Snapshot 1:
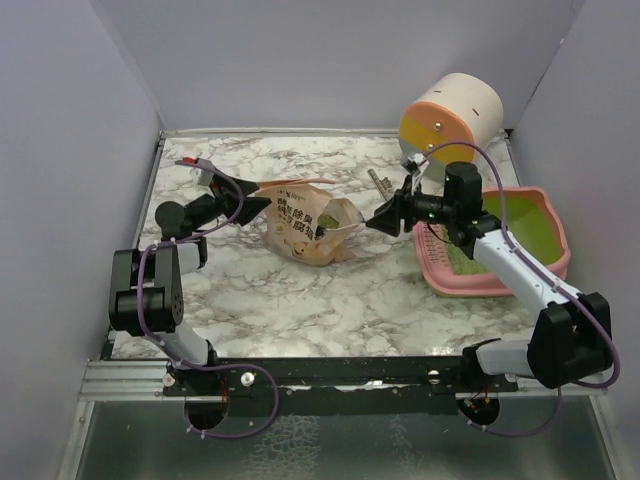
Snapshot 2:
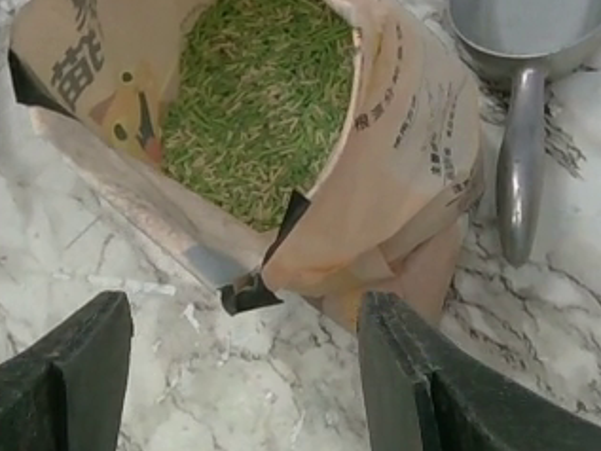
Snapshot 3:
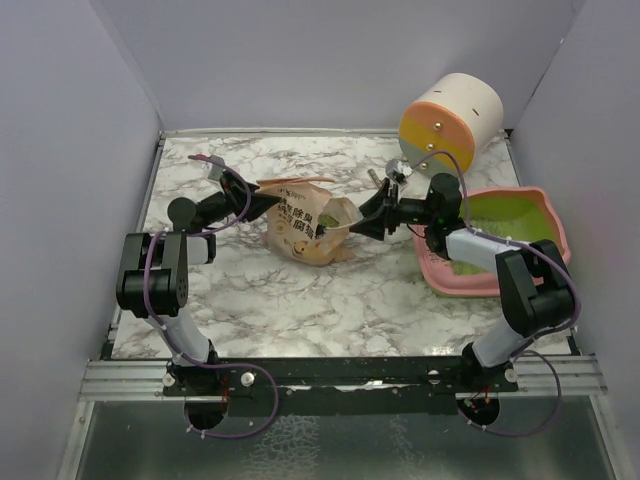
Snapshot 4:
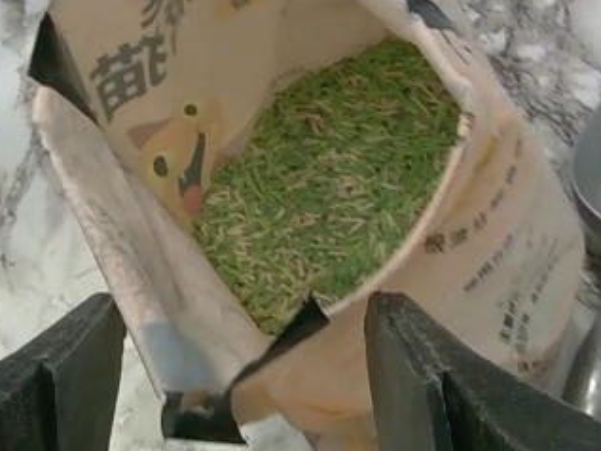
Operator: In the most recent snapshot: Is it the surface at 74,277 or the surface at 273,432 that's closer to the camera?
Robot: surface at 273,432
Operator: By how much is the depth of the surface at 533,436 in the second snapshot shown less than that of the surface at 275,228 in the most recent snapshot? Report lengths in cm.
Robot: 20.9
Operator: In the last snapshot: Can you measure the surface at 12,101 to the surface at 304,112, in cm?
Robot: 30.5
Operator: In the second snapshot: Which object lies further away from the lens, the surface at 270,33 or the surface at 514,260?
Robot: surface at 270,33
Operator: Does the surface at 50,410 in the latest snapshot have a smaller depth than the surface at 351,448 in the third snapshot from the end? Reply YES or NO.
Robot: YES.
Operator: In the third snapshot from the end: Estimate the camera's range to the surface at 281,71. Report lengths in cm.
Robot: 35.0
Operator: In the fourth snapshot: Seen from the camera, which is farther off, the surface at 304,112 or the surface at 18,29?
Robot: surface at 18,29
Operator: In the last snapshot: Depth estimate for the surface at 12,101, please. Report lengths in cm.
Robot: 52.8
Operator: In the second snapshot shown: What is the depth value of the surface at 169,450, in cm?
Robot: 38.1
